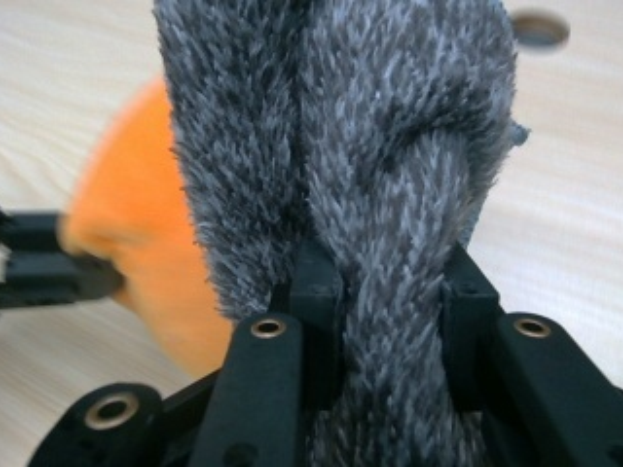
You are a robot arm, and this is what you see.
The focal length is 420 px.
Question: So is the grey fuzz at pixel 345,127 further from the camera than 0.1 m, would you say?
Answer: no

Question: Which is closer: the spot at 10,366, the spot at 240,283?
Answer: the spot at 240,283

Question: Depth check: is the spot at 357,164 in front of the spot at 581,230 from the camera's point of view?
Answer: yes

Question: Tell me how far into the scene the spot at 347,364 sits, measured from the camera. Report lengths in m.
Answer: 0.075 m

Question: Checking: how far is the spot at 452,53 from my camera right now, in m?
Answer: 0.071 m

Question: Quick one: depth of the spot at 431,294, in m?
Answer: 0.074 m

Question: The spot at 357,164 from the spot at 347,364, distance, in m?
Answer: 0.036 m

